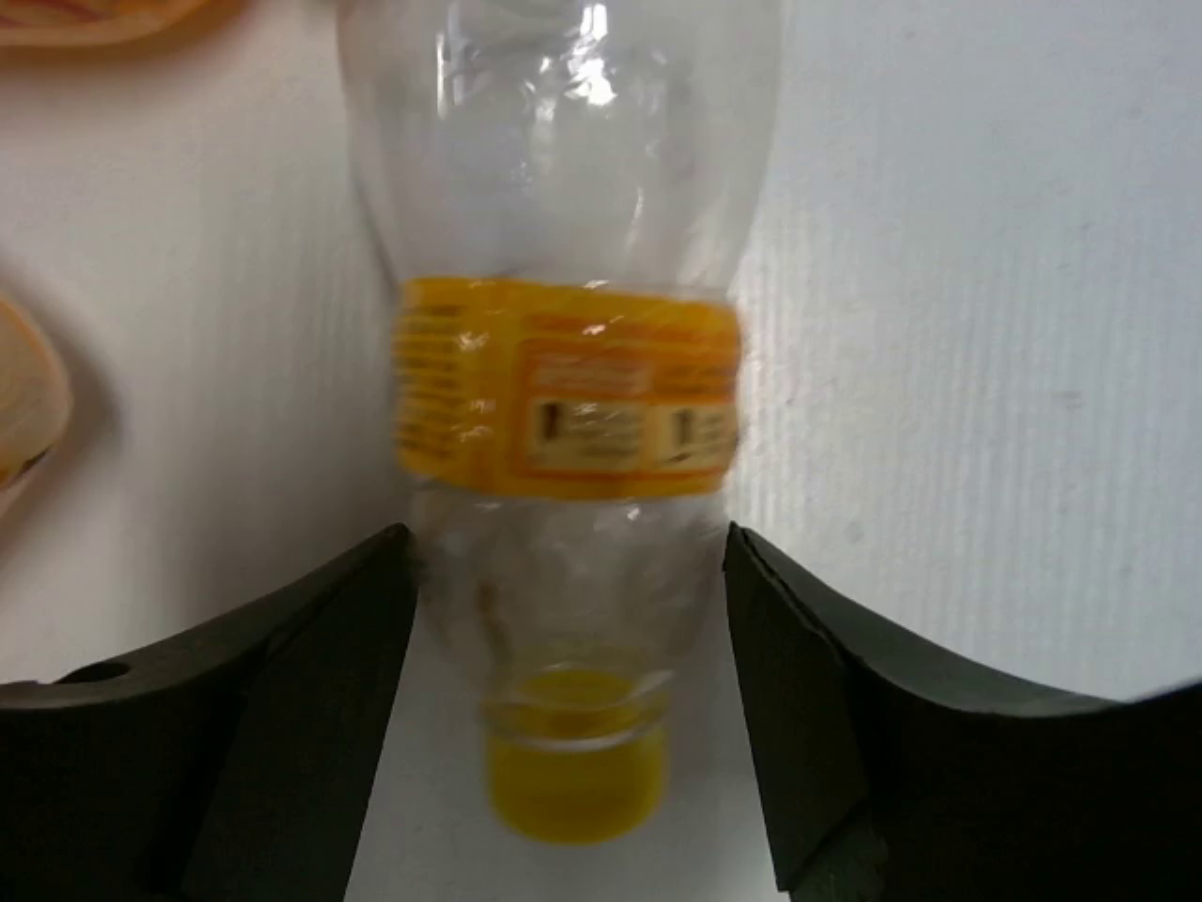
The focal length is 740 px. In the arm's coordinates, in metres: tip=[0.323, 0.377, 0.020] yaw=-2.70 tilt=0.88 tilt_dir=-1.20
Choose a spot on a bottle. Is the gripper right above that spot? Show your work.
Bottle: pixel (560, 155)
Going straight down, the gripper lands at: (570, 544)
Gap right in the image ≈ -0.003 m
Gap up in the image ≈ 0.071 m
Image right, in the arm's axes = (cos(yaw), sin(yaw)) = (cos(-2.70), sin(-2.70)) = (-0.904, -0.427)
Image up, in the arm's axes = (-sin(yaw), cos(yaw)) = (0.427, -0.904)
Move = gap right · image right + gap up · image up = -0.003 · (-0.904, -0.427) + 0.071 · (0.427, -0.904) = (0.033, -0.063) m
Target = tip + move = (0.323, 0.377) + (0.033, -0.063) = (0.356, 0.314) m
Length of the move = √(0.033² + (-0.063)²) = 0.071 m
Lined up (within 0.02 m)? 0.071 ≥ 0.02, so no
